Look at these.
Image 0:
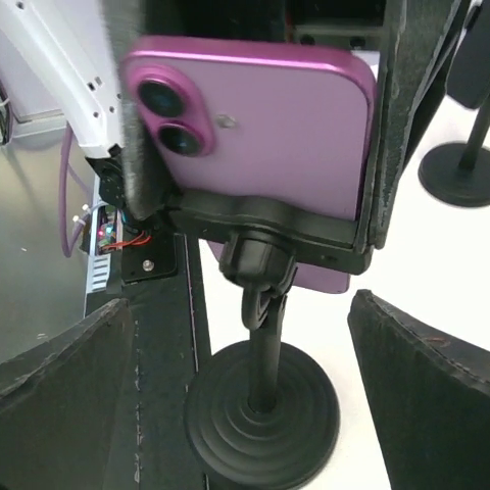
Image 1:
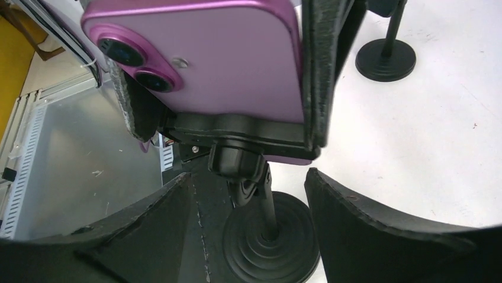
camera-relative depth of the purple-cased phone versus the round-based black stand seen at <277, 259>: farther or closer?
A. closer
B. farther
A

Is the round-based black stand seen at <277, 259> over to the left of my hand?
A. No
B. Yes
A

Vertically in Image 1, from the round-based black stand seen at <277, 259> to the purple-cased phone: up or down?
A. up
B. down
A

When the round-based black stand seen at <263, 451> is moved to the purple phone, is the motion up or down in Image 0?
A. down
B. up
B

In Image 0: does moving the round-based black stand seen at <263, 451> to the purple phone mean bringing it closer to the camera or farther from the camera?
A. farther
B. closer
B

